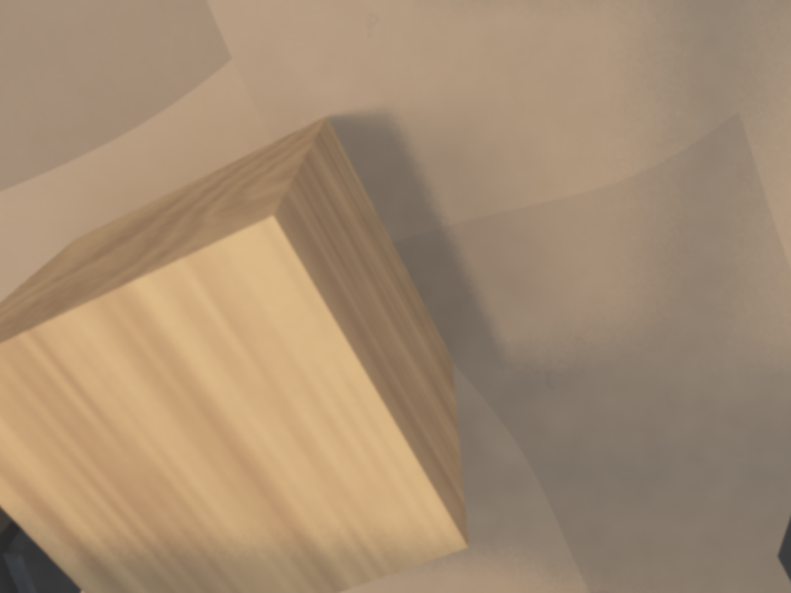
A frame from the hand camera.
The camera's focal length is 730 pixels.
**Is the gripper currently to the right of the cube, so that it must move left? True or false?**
True

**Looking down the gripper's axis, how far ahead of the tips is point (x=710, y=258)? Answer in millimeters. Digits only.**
28

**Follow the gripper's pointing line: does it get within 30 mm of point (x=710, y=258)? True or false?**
False

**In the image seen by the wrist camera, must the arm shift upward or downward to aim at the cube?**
up

